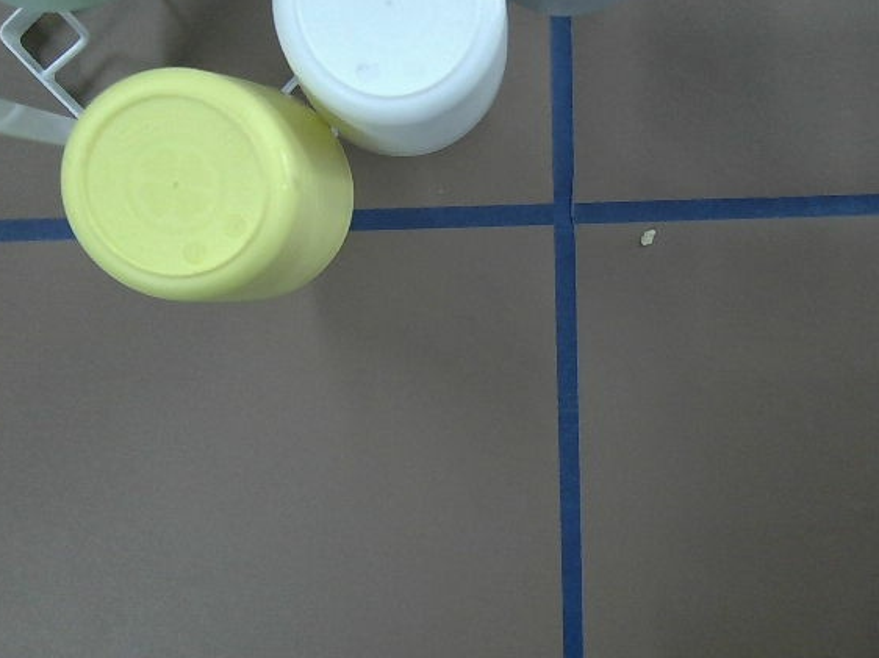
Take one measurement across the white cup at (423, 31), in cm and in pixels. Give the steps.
Physical size ≈ 5.7 cm
Edge pixels: (277, 31), (505, 31)
Size in the image = 505 - 277 = 228 px
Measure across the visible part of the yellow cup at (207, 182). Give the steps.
Physical size ≈ 5.6 cm
Edge pixels: (207, 72), (207, 300)
Size in the image = 300 - 72 = 228 px
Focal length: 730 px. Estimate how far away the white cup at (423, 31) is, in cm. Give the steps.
Depth = focal length * physical size / size in the image = 730 * 5.7 / 228 = 18.2 cm
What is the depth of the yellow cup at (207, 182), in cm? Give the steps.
Depth = focal length * physical size / size in the image = 730 * 5.6 / 228 = 17.9 cm
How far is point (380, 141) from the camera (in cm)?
22.1
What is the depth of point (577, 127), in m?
0.336
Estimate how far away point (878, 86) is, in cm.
34.0
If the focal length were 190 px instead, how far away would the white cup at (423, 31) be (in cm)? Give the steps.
Depth = focal length * physical size / size in the image = 190 * 5.7 / 228 = 4.8 cm
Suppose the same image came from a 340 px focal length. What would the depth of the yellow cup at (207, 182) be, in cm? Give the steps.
Depth = focal length * physical size / size in the image = 340 * 5.6 / 228 = 8.4 cm
